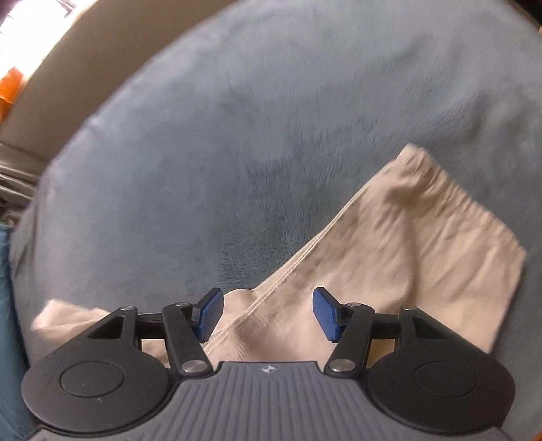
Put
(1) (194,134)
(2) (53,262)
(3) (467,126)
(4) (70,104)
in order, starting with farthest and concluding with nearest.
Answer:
(4) (70,104), (2) (53,262), (1) (194,134), (3) (467,126)

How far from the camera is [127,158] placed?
303 millimetres

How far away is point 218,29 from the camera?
1.005ft

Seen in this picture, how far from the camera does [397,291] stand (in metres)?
0.164

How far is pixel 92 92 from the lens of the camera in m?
0.690

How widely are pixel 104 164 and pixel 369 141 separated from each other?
0.368m

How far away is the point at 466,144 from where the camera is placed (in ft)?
0.564

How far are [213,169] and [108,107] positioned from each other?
314mm

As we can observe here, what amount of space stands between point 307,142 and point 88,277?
13.40 inches

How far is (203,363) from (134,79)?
0.476 m

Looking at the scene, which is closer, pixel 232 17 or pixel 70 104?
pixel 232 17

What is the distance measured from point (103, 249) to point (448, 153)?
0.415 meters

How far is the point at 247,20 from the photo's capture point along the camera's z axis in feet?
0.955

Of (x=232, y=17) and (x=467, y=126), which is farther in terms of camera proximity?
(x=232, y=17)

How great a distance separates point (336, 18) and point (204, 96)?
0.213m

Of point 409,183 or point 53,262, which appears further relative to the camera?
point 53,262

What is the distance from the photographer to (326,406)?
0.138 feet

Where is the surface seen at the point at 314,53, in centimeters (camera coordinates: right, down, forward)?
(5.5, -20.6, 24.0)

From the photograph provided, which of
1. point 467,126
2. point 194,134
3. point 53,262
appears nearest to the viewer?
point 467,126

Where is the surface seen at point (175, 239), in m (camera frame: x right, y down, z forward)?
(-0.096, 0.012, 0.248)

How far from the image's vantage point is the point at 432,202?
0.576ft

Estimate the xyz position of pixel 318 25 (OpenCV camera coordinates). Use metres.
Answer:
(0.068, -0.268, 0.248)

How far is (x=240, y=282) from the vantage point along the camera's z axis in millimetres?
217
